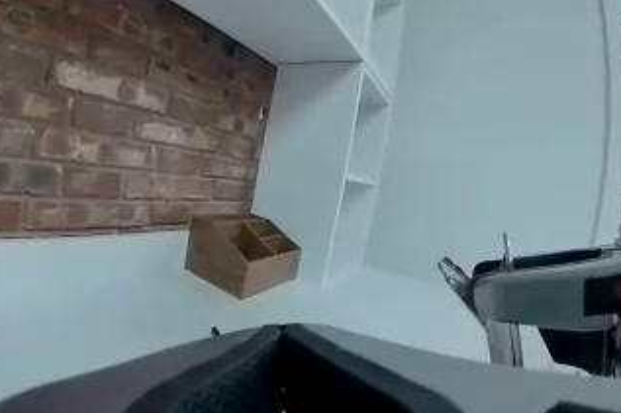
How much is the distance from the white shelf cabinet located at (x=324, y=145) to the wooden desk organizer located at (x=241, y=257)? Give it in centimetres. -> 30.4
